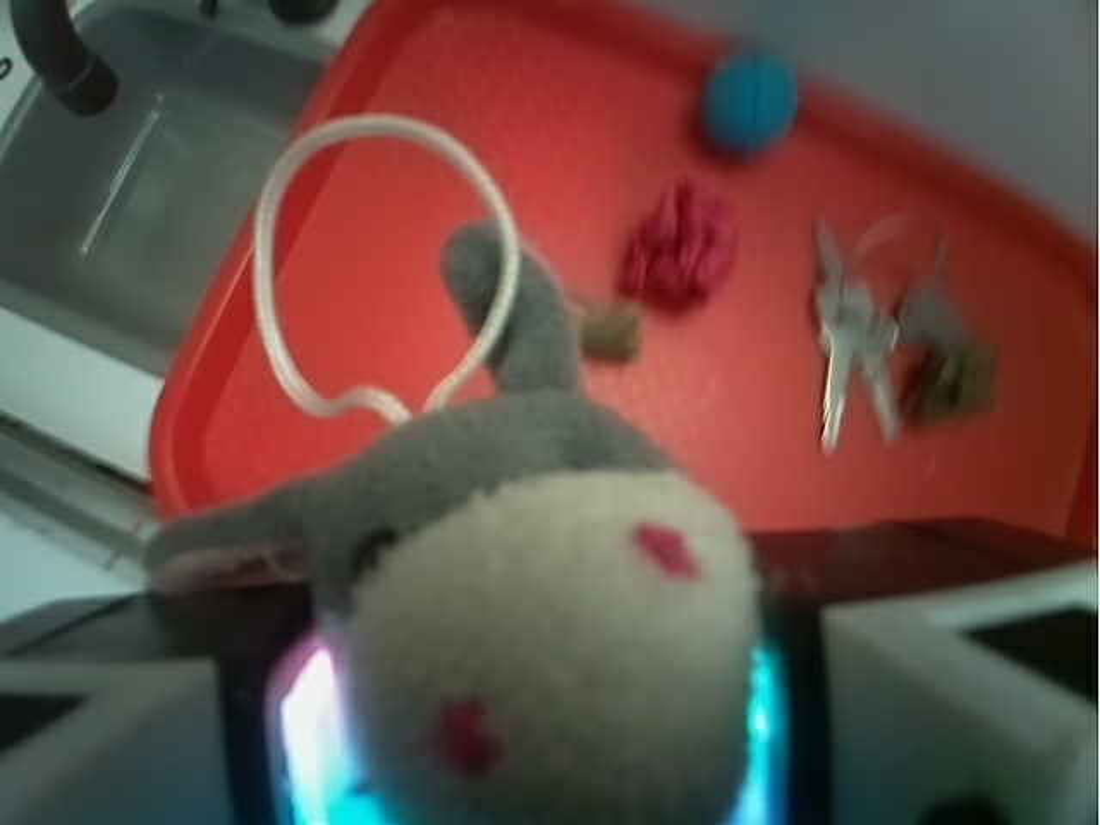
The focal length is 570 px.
1. Suppose the blue ball and a cup placed at the exact middle of the image trade positions. Which way does the blue ball travel, right or left?
left
2. If the image is split into two equal columns numbered 0 and 1 from the right, which holds the blue ball, column 1 or column 0?
column 0
